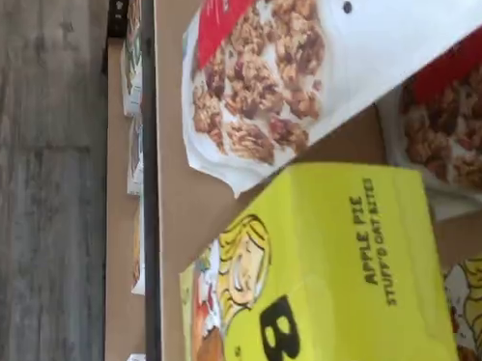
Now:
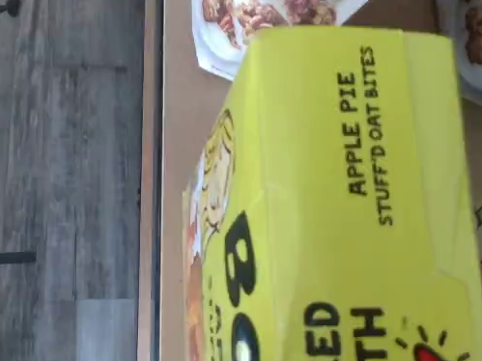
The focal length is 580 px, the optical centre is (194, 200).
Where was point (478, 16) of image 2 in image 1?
[414, 127]
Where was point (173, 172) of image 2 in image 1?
[171, 256]
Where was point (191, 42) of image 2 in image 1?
[182, 147]
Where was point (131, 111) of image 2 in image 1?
[95, 189]
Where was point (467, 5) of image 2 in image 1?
[404, 117]
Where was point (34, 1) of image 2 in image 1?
[0, 87]
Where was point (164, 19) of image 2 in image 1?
[158, 127]
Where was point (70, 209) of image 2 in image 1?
[35, 286]
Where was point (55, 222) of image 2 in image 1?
[19, 299]
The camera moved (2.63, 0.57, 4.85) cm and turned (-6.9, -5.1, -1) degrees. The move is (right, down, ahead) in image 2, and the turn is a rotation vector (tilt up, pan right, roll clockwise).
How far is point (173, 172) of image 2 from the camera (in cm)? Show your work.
Same point in image 1: (171, 256)
Lens distortion: small
Corrected for the turn = (171, 256) rotated by (6.9, 5.1, 1) degrees = (222, 186)
Parallax in x = 222 - 173 = 49 px
Pixels from centre = 222 - 194 = 28 px
Depth = (focal length · move right - pixels from centre · move ahead) / parallax = (580 · 2.63 - 28 · 4.85) / 49 = (1525.4 - 135.8) / 49 = 1389.6 / 49 = 28.4 cm
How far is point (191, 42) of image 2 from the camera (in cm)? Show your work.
Same point in image 1: (182, 147)
Lens distortion: small
Corrected for the turn = (182, 147) rotated by (6.9, 5.1, 1) degrees = (236, 75)
Parallax in x = 236 - 191 = 45 px
Pixels from centre = 236 - 194 = 42 px
Depth = (focal length · move right - pixels from centre · move ahead) / parallax = (580 · 2.63 - 42 · 4.85) / 45 = (1525.4 - 203.7) / 45 = 1321.7 / 45 = 29.4 cm
